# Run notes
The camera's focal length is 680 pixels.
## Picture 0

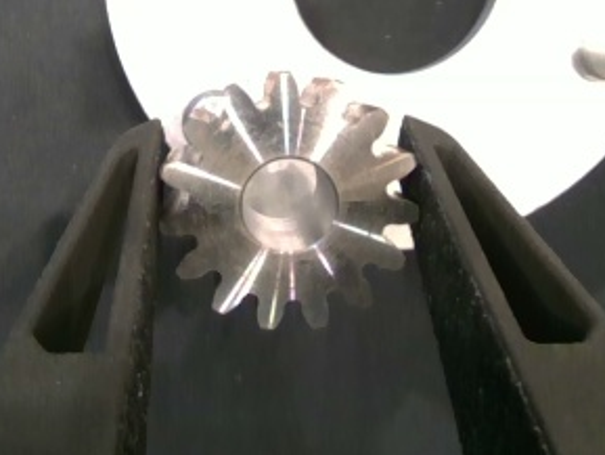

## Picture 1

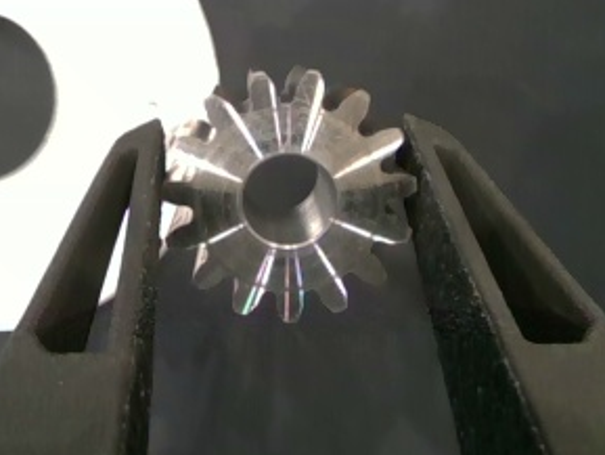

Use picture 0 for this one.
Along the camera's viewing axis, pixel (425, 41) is 16.6cm out.
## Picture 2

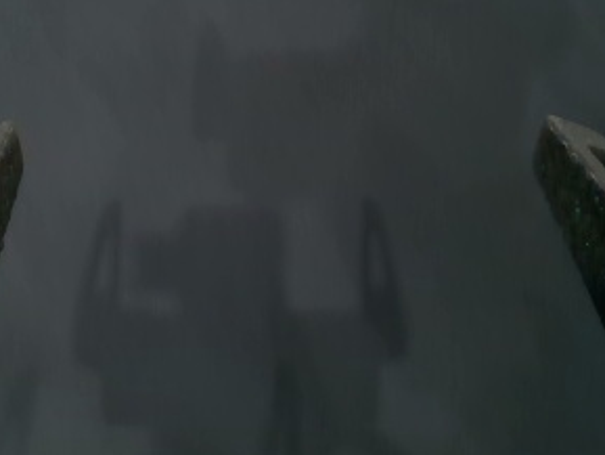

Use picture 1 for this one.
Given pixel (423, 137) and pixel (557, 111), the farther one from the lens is pixel (557, 111).
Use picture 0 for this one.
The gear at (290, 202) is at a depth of 10.7cm.
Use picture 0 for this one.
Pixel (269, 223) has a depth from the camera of 10.8cm.
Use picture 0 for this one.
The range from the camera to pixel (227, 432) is 18.9cm.
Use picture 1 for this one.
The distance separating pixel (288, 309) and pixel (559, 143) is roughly 12.7cm.
